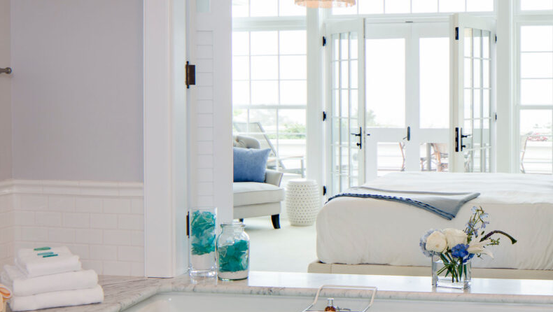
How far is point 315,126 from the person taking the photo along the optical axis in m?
8.22

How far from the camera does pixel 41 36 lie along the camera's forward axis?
3.03 meters

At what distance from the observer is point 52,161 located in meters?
3.05

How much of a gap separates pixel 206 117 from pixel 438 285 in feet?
3.80

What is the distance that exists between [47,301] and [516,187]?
3.46 metres

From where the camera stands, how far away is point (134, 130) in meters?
2.93

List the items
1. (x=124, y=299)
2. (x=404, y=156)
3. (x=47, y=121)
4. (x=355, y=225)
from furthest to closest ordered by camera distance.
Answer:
(x=404, y=156)
(x=355, y=225)
(x=47, y=121)
(x=124, y=299)

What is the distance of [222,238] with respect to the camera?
2.81 m

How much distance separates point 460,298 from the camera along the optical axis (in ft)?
8.00

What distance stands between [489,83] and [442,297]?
559 centimetres

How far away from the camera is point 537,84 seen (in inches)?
301

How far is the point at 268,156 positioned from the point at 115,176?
5.19m

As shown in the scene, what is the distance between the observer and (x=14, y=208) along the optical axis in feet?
10.2

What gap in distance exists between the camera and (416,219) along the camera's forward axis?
4281 millimetres

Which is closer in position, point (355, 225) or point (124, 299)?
point (124, 299)

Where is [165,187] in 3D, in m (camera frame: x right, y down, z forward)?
(-0.42, 0.12, 2.87)

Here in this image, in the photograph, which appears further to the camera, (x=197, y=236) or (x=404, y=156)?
(x=404, y=156)

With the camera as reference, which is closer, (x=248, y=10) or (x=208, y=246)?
(x=208, y=246)

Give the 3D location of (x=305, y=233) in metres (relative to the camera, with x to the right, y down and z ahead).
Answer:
(0.30, 0.79, 7.60)

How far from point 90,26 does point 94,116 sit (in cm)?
35

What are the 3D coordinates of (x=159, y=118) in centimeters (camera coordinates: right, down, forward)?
(-44, -14, 285)

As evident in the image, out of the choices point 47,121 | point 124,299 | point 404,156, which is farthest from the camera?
point 404,156

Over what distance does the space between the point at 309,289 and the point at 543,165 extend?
5.72m
